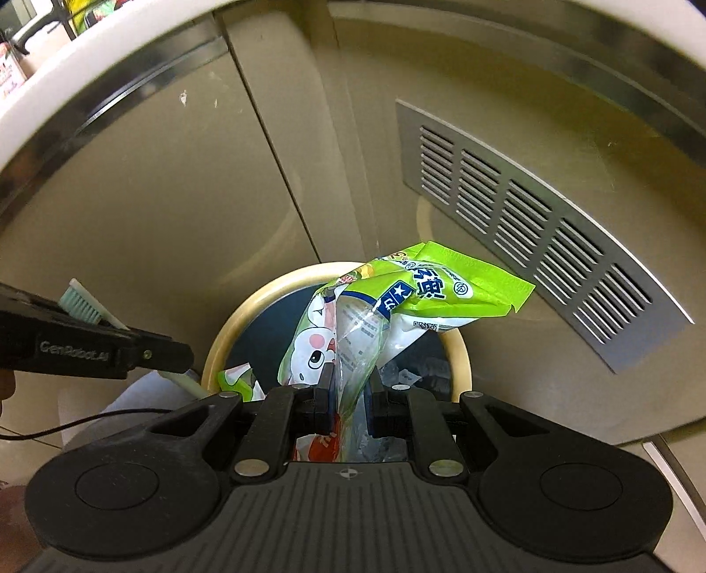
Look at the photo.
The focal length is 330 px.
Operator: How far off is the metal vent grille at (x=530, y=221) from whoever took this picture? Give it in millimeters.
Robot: Estimated at 173 millimeters.
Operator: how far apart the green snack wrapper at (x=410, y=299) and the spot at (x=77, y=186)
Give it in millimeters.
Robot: It's about 272 millimeters.
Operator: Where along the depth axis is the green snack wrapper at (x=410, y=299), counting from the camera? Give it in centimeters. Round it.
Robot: The camera is 13 centimeters from the green snack wrapper at (x=410, y=299).
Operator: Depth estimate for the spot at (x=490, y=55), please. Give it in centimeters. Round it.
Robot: 12 centimeters, roughly.
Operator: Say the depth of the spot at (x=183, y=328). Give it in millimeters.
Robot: The spot at (x=183, y=328) sits about 380 millimeters away.
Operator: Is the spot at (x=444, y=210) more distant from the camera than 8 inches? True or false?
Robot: True.
